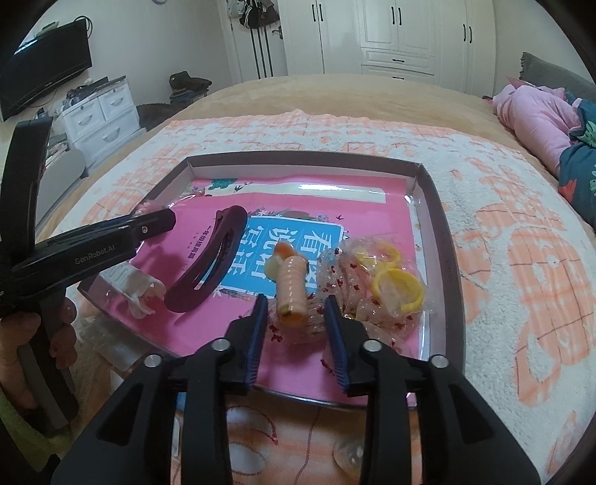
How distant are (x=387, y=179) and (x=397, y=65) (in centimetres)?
243.9

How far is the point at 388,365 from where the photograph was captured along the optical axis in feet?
0.211

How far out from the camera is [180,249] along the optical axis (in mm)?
209

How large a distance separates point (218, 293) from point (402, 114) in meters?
0.570

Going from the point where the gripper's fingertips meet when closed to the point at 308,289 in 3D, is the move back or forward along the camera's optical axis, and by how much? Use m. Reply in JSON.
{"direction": "forward", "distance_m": 0.037}

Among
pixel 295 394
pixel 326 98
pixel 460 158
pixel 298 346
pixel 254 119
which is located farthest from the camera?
pixel 326 98

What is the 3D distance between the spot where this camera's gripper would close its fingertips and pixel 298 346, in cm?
3.0

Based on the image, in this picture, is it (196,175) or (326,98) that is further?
(326,98)

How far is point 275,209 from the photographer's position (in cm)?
23.0

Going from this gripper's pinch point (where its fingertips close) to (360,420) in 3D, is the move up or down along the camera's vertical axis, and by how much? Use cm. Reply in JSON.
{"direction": "down", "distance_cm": 6.7}

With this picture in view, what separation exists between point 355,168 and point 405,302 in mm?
164

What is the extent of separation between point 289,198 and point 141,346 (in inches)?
7.89

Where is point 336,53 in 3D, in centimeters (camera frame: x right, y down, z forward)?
(41.8, -196.4, 171.8)

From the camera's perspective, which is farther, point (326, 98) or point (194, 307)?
point (326, 98)

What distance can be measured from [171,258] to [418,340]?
225 millimetres

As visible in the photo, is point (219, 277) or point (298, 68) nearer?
point (219, 277)

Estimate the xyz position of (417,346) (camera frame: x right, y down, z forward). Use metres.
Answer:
(0.081, 0.068, 0.127)

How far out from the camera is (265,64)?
7.694ft

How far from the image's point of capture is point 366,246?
0.549ft

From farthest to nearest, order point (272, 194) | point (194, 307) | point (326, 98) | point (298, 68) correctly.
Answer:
point (298, 68) > point (326, 98) > point (272, 194) > point (194, 307)

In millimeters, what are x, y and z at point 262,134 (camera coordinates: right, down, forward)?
(-63, -205, 387)

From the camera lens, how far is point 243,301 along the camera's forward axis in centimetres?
16.4

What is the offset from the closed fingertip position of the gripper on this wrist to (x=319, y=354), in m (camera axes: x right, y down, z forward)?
(0.014, 0.033, 0.004)

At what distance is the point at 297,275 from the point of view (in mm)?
136

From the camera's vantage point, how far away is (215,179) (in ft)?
0.954

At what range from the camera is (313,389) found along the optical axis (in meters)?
0.118

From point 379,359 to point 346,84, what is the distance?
1054 mm
